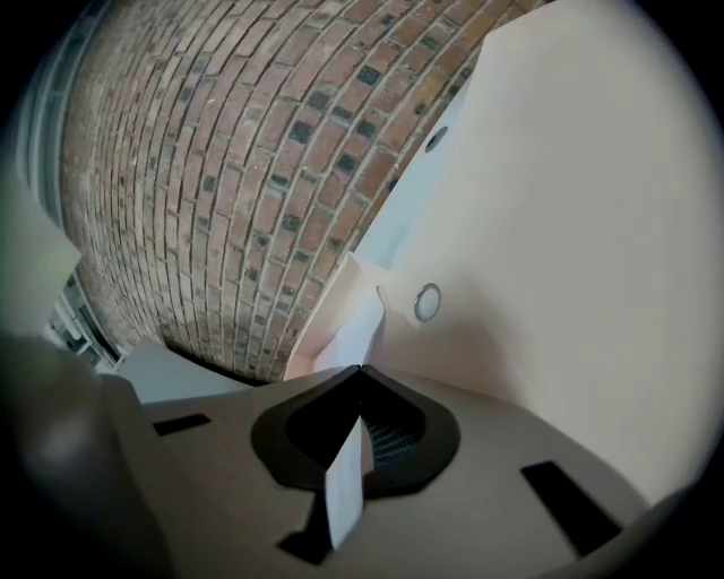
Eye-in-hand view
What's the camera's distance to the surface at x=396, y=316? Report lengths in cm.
Approximately 15.4cm
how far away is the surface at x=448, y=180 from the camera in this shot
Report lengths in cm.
Approximately 15.9cm
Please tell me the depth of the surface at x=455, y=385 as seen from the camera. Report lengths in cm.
Approximately 7.8cm
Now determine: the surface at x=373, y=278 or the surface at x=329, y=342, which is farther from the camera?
The surface at x=329, y=342
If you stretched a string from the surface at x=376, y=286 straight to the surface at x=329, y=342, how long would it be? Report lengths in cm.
Approximately 11.0cm
